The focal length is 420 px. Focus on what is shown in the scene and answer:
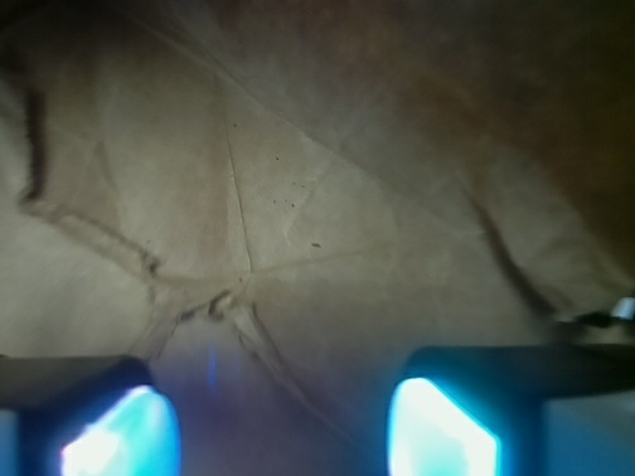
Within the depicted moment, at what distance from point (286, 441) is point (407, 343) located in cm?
3.8

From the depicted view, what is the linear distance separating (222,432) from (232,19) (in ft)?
0.322

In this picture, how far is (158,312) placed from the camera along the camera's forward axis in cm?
9.1

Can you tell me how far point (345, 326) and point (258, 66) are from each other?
69 mm

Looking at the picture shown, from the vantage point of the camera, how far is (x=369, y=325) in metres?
0.105

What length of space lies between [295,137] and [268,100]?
1.2cm

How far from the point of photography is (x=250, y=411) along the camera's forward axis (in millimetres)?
93

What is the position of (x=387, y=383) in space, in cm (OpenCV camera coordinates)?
(1.7, 3.5, 10.3)

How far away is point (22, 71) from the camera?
86mm

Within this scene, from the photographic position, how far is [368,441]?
0.326 feet

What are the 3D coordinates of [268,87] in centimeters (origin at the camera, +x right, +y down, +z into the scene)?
(-1.2, -3.9, 10.6)

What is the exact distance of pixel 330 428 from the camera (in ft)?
0.320

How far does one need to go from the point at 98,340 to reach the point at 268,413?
4.2 centimetres

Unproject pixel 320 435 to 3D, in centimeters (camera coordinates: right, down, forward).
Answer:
(0.1, 4.6, 9.6)

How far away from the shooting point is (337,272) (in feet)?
0.346

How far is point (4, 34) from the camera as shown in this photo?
8.7cm

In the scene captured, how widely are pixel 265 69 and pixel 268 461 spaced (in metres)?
0.094

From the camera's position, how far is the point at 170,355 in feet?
0.296
